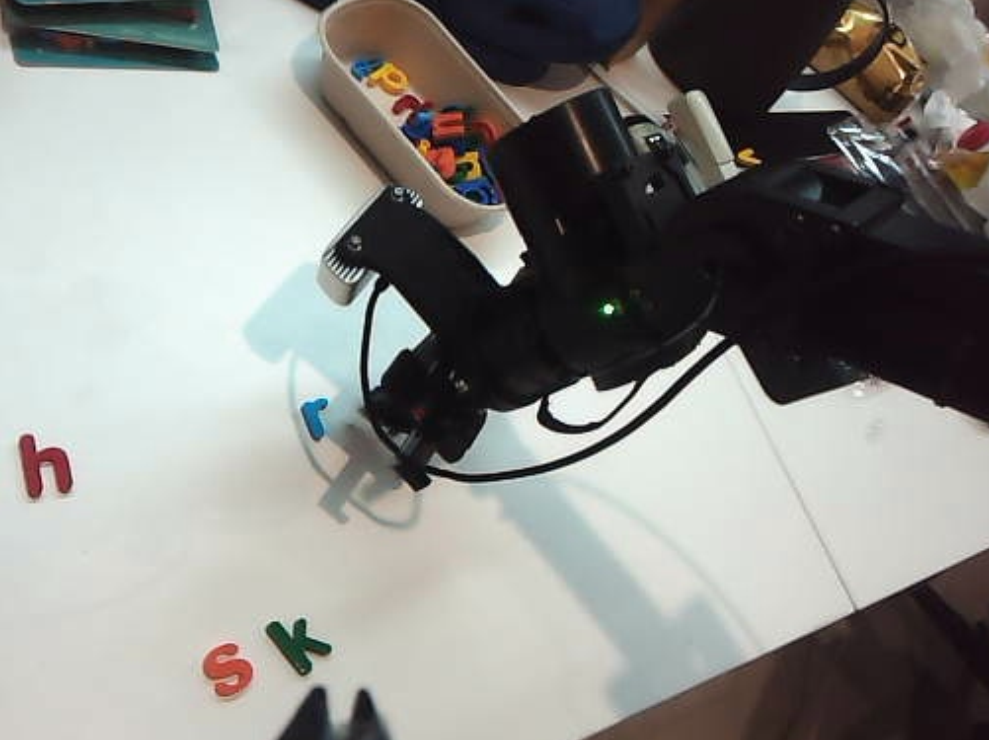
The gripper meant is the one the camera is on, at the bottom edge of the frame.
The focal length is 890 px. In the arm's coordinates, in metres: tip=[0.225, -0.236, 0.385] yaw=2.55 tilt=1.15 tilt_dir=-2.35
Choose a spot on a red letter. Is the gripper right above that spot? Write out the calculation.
Red letter: at (231, 671)
Going straight down, the gripper lands: below the picture
Gap right in the picture ≈ 0.060 m
Gap up in the picture ≈ 0.102 m
Picture right, in the arm's axes = (cos(yaw), sin(yaw)) = (cos(2.55), sin(2.55)) = (-0.830, 0.558)
Picture up, in the arm's axes = (-sin(yaw), cos(yaw)) = (-0.558, -0.830)
Move = gap right × picture right + gap up × picture up = 0.060 × (-0.830, 0.558) + 0.102 × (-0.558, -0.830) = (-0.107, -0.051) m
Goal = tip + move = (0.225, -0.236) + (-0.107, -0.051) = (0.118, -0.287) m
Distance to move = √((-0.107)² + (-0.051)²) = 0.119 m
Lined up (within 0.02 m)? 0.119 ≥ 0.02, so no
